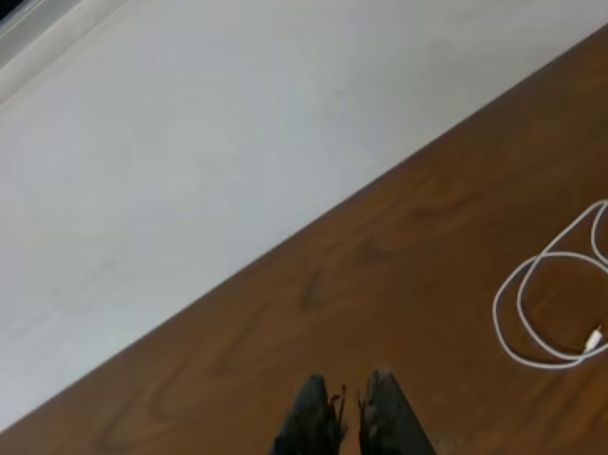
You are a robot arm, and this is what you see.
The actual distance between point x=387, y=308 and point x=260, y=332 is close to 16.6 centimeters.
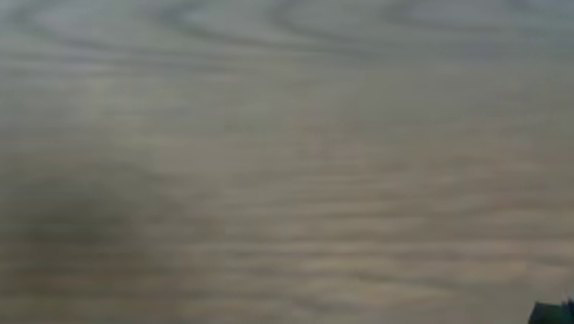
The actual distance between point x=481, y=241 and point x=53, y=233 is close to 28.0 centimeters.
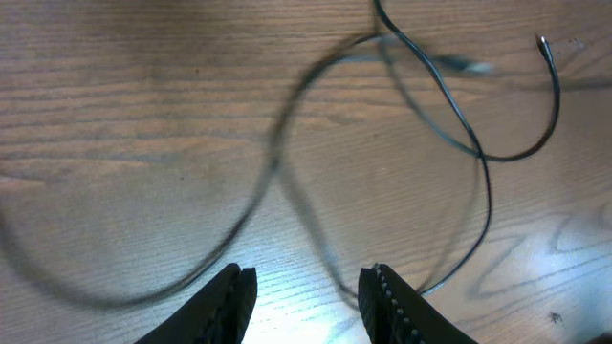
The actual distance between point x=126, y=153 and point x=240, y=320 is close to 21.5 centimeters.
